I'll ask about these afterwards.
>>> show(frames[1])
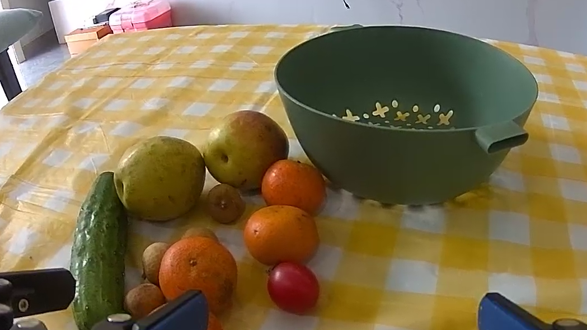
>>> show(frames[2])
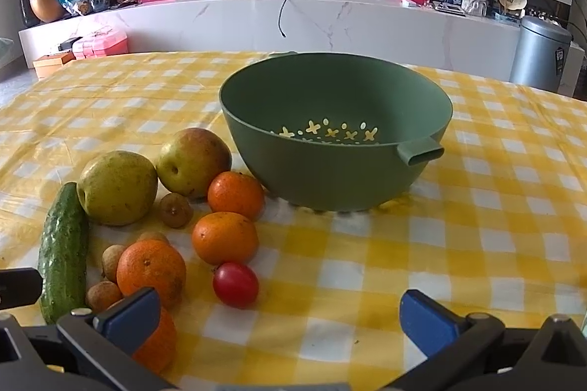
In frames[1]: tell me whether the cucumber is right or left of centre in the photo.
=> Left
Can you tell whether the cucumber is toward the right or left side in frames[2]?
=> Left
